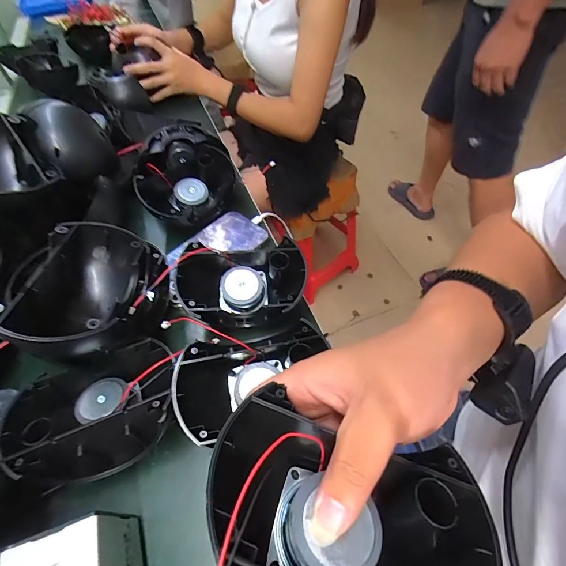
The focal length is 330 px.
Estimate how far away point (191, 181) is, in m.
0.420
